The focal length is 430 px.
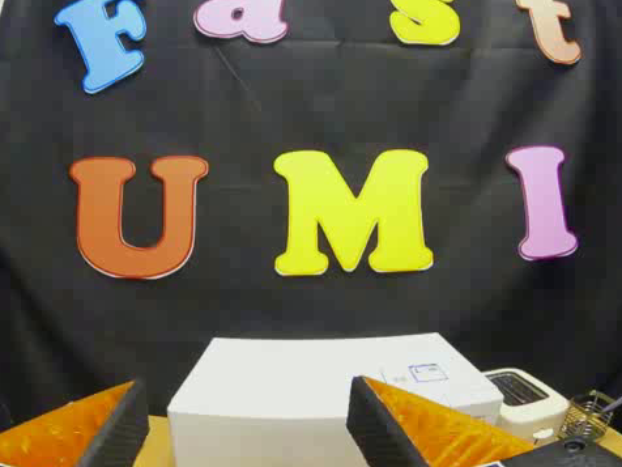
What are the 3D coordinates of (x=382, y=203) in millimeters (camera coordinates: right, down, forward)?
(161, -74, 925)

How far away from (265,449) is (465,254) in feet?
2.241

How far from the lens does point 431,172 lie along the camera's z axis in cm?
93.6

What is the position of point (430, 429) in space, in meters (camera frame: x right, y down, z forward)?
(0.038, 0.068, 0.111)

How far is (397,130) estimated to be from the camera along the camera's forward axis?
3.050ft

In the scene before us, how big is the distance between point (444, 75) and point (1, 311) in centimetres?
127.1

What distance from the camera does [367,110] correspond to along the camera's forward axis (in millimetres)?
920

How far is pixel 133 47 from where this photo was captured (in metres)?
0.851

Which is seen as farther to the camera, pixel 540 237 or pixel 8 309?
pixel 540 237

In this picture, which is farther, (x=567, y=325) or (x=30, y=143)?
(x=567, y=325)

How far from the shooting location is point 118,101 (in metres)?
0.849

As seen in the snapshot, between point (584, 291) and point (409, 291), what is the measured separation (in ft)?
1.712

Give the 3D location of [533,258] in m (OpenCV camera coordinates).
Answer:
(0.556, 0.079, 0.934)

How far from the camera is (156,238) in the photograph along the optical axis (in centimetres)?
86.5

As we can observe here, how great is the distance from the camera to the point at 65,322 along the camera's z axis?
0.818 meters

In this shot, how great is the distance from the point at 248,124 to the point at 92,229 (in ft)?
1.462

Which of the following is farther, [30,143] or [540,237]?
[540,237]

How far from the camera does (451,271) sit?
930mm

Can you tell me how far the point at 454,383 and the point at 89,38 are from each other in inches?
44.15

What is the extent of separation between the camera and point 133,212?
85.8cm

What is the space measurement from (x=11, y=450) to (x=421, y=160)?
3.140 ft
